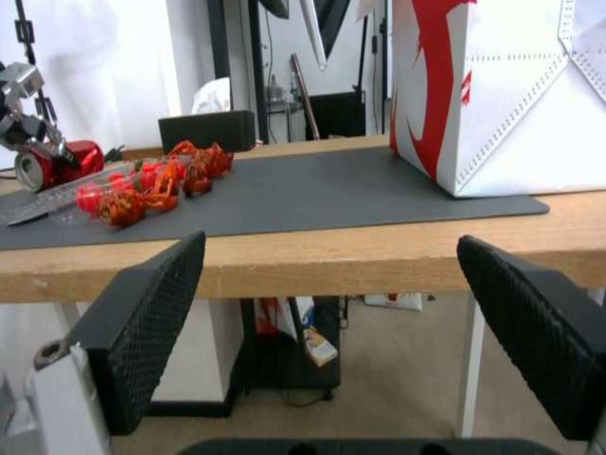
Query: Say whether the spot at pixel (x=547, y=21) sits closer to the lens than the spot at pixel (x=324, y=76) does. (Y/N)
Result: Y
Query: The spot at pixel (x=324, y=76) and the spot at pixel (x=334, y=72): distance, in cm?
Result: 8.9 centimeters
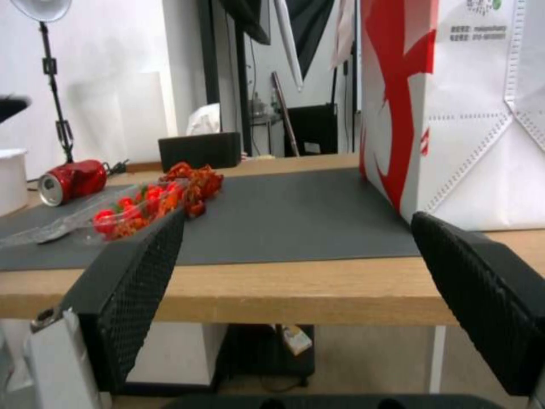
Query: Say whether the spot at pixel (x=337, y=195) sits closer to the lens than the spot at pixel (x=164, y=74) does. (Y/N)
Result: Y
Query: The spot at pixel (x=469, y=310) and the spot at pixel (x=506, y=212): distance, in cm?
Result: 28.8 centimeters
